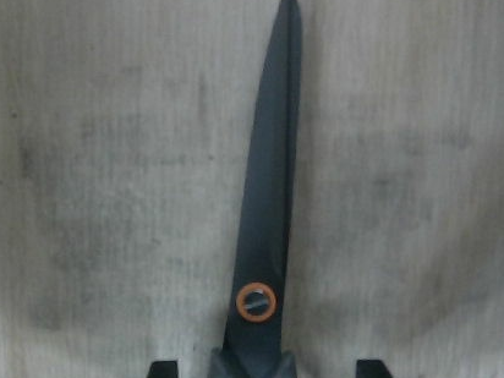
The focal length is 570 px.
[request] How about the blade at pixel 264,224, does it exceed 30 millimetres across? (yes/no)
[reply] no
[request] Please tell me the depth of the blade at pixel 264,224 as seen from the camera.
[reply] 145 millimetres
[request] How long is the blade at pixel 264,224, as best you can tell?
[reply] 96 millimetres
